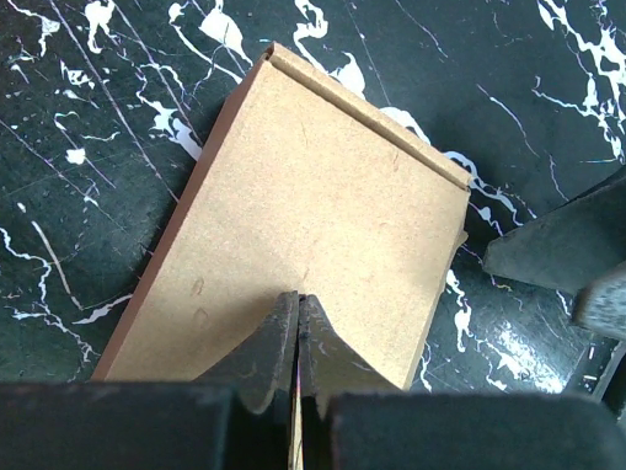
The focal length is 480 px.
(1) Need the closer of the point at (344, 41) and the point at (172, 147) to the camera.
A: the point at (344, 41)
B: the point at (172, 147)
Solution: B
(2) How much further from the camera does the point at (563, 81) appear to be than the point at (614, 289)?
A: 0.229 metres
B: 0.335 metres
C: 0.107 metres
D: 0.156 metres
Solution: D
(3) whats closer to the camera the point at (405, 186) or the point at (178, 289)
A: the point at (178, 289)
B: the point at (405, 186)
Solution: A
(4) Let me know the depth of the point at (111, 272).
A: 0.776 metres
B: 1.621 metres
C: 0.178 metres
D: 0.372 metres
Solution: C
